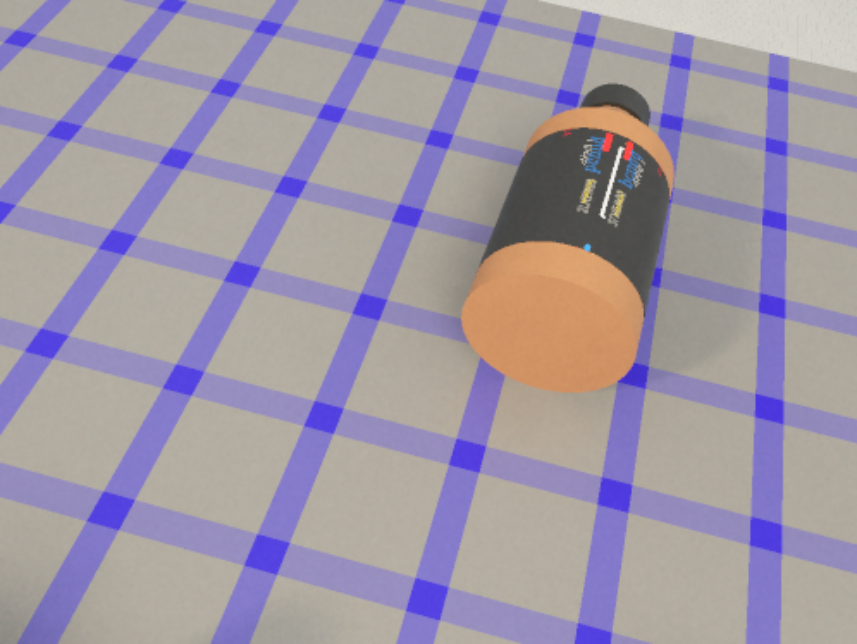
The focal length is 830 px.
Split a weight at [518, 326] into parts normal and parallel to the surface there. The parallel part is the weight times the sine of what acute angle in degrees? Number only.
90
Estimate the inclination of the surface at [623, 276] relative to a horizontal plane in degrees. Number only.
38
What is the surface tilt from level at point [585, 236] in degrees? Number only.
6
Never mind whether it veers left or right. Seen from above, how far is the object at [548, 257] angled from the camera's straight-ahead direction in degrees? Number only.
14
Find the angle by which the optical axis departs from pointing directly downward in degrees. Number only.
38
